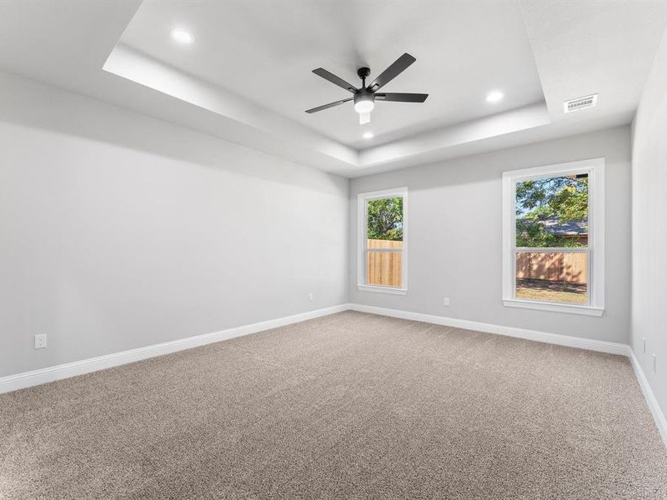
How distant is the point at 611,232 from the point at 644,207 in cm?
109

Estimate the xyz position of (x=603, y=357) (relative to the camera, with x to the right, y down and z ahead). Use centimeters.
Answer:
(278, 112, 357)

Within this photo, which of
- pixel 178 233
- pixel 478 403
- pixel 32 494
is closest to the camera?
pixel 32 494

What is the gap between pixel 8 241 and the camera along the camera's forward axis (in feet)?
8.05

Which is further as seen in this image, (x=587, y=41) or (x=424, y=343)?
(x=424, y=343)

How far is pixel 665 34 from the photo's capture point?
214cm

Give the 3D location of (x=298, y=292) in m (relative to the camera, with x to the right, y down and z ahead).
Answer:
(-0.54, 0.64, 5.03)

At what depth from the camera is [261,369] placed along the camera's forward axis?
302 centimetres

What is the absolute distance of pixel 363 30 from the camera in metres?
2.48

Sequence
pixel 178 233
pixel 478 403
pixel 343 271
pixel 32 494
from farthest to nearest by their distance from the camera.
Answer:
pixel 343 271, pixel 178 233, pixel 478 403, pixel 32 494

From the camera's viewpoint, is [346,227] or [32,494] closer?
[32,494]

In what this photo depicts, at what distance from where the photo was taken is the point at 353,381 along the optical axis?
2.80m

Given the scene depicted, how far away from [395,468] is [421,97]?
9.14ft

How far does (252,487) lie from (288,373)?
4.62ft

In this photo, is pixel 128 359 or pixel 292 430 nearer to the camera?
pixel 292 430

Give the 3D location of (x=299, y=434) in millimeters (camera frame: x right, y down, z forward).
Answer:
(-206, 1108, 1978)

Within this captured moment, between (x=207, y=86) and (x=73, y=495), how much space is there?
3.23m

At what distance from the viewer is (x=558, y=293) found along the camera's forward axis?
4.18 m

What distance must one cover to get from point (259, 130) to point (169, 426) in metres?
3.01

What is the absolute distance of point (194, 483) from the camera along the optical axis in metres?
1.54

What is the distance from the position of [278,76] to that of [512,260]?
3.61 m

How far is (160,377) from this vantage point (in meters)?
2.76

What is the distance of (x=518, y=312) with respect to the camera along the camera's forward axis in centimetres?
435
